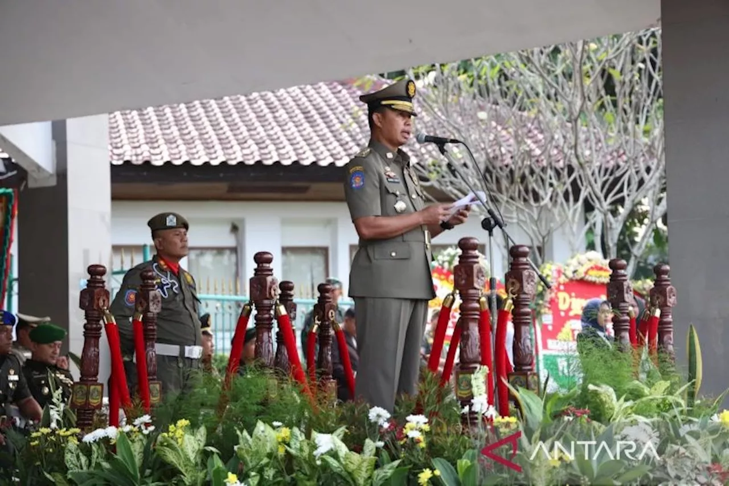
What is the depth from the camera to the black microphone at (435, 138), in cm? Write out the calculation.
Edge pixels: (415, 137), (461, 141)
Actual size parallel to the image plane ≈ 18.9 cm
Size in pixels = √((461 - 415)² + (141 - 137)²) = 46 px
Focal length ≈ 2320 px
Distance from the camera = focal length × actual size / size in pixels = 2320 × 18.9 / 46 = 953.2 cm
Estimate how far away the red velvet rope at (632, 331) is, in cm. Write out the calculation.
Edge pixels: (631, 315), (634, 348)
Actual size parallel to the image plane ≈ 16.3 cm
Size in pixels = √((634 - 631)² + (348 - 315)²) = 33 px
Distance from the camera = focal length × actual size / size in pixels = 2320 × 16.3 / 33 = 1145.9 cm
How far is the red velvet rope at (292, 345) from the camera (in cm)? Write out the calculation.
Edge pixels: (277, 301), (303, 391)
Actual size parallel to the image plane ≈ 40.1 cm
Size in pixels = √((303 - 277)² + (391 - 301)²) = 94 px
Distance from the camera = focal length × actual size / size in pixels = 2320 × 40.1 / 94 = 989.7 cm
